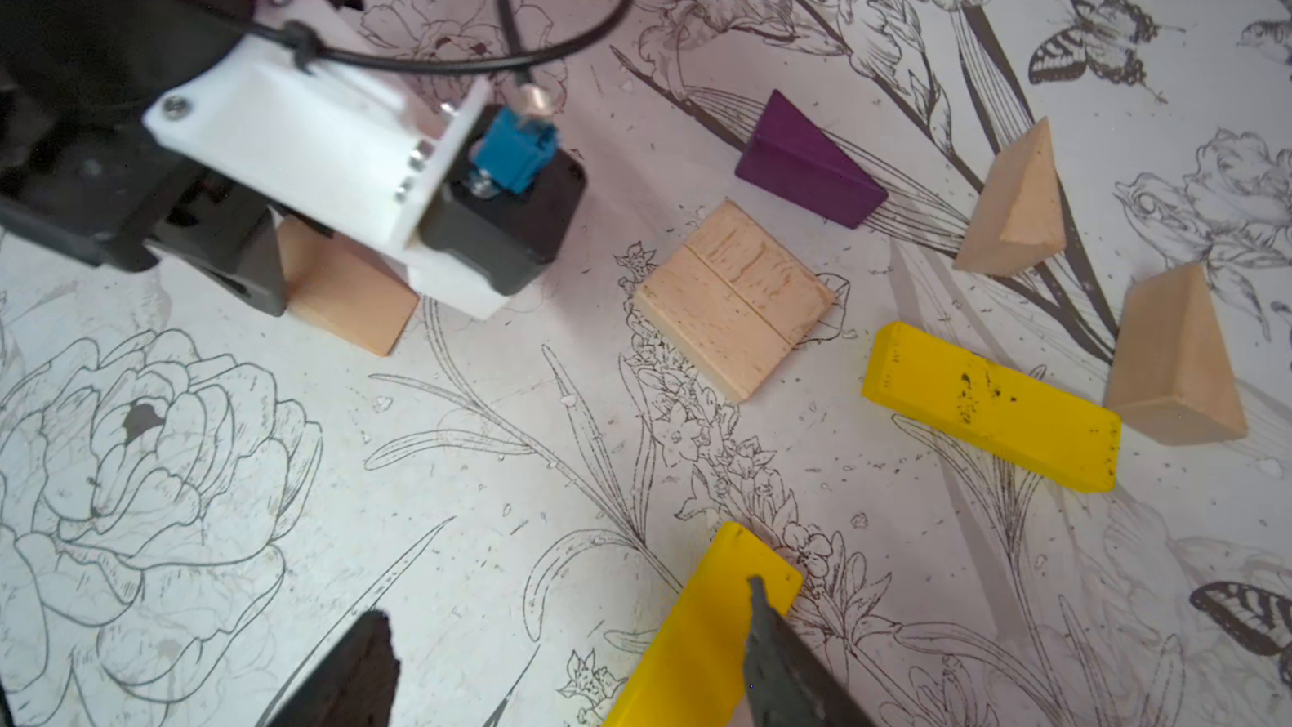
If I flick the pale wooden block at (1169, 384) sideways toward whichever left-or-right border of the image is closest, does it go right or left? right
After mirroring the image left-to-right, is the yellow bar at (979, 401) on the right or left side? left
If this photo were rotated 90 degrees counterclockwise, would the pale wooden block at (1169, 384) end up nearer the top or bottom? top
